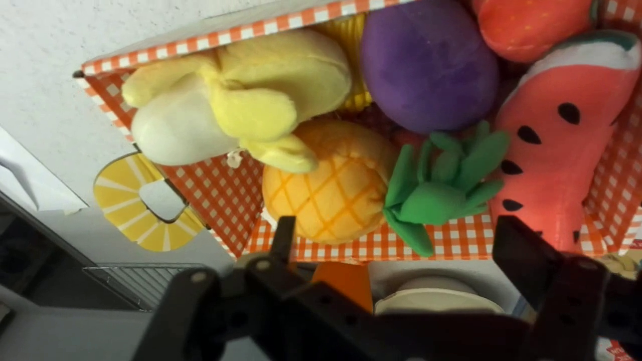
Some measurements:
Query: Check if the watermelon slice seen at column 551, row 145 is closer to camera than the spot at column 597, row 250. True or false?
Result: True.
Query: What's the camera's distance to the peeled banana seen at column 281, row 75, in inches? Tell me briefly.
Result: 7.4 inches, roughly.
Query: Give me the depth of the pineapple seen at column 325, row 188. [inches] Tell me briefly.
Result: That's 8.2 inches.
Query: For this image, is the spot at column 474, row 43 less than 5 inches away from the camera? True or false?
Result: False.
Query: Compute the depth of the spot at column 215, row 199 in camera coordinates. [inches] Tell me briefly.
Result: Depth: 10.3 inches.
